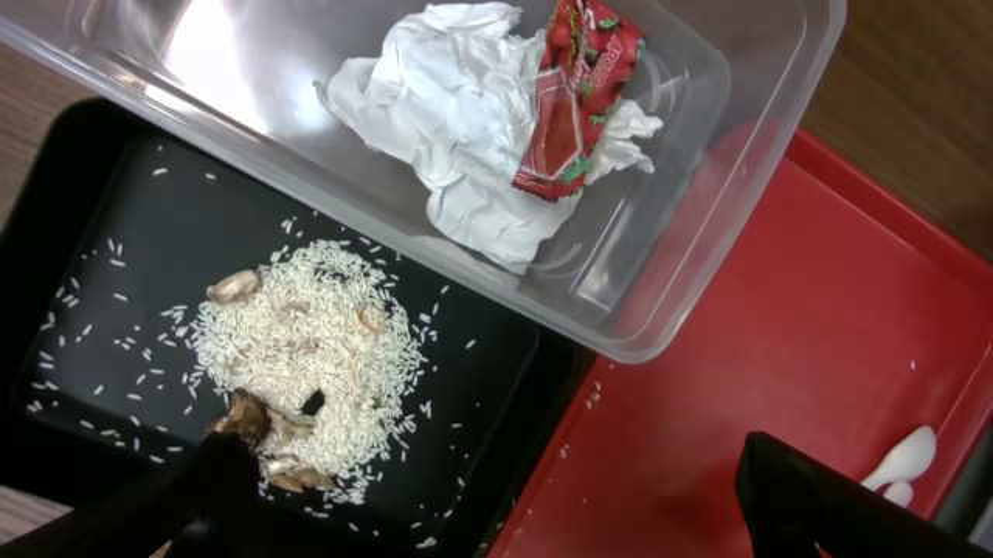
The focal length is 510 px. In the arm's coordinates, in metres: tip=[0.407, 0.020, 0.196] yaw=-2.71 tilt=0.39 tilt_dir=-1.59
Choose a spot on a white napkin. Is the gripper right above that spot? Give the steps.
White napkin: pixel (436, 106)
Where the gripper would land: (433, 302)
Error right in the picture ≈ 0.000 m
Error up in the picture ≈ 0.106 m
Picture right, in the arm's axes = (cos(yaw), sin(yaw)) = (cos(-2.71), sin(-2.71)) = (-0.908, -0.418)
Picture up, in the arm's axes = (-sin(yaw), cos(yaw)) = (0.418, -0.908)
Move = error right * picture right + error up * picture up = 0.000 * (-0.908, -0.418) + 0.106 * (0.418, -0.908) = (0.044, -0.096) m
Target = tip + move = (0.407, 0.020) + (0.044, -0.096) = (0.451, -0.076) m
Length of the move = sqrt(0.044^2 + (-0.096)^2) = 0.106 m
Lined up (within 0.02 m)? 0.106 >= 0.02, so no
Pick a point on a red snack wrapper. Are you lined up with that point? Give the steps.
Red snack wrapper: pixel (595, 48)
Where the gripper would land: (433, 302)
Error right in the picture ≈ 0.085 m
Error up in the picture ≈ 0.141 m
Picture right, in the arm's axes = (cos(yaw), sin(yaw)) = (cos(-2.71), sin(-2.71)) = (-0.908, -0.418)
Picture up, in the arm's axes = (-sin(yaw), cos(yaw)) = (0.418, -0.908)
Move = error right * picture right + error up * picture up = 0.085 * (-0.908, -0.418) + 0.141 * (0.418, -0.908) = (-0.018, -0.164) m
Target = tip + move = (0.407, 0.020) + (-0.018, -0.164) = (0.389, -0.144) m
Length of the move = sqrt((-0.018)^2 + (-0.164)^2) = 0.165 m
Lined up (within 0.02 m)? 0.165 >= 0.02, so no
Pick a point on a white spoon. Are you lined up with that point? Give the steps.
White spoon: pixel (905, 464)
Where the gripper would land: (433, 302)
Error right in the picture ≈ 0.342 m
Error up in the picture ≈ -0.126 m
Picture right, in the arm's axes = (cos(yaw), sin(yaw)) = (cos(-2.71), sin(-2.71)) = (-0.908, -0.418)
Picture up, in the arm's axes = (-sin(yaw), cos(yaw)) = (0.418, -0.908)
Move = error right * picture right + error up * picture up = 0.342 * (-0.908, -0.418) + (-0.126) * (0.418, -0.908) = (-0.363, -0.029) m
Target = tip + move = (0.407, 0.020) + (-0.363, -0.029) = (0.044, -0.009) m
Length of the move = sqrt((-0.363)^2 + (-0.029)^2) = 0.364 m
Lined up (within 0.02 m)? 0.364 >= 0.02, so no
